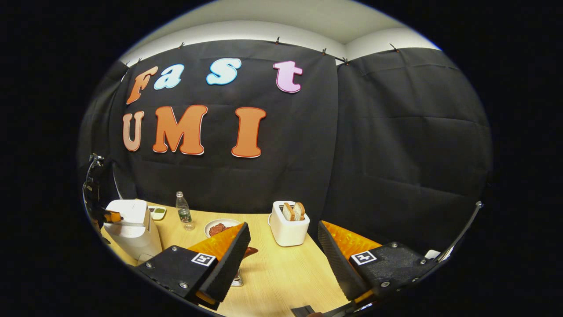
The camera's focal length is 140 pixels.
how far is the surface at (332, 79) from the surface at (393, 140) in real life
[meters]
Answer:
Roughly 0.623 metres
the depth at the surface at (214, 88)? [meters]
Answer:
Roughly 0.612 metres
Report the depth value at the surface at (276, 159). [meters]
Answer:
Roughly 0.792 metres
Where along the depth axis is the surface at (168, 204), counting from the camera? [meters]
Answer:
Roughly 0.664 metres
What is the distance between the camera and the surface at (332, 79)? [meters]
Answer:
Roughly 0.786 metres
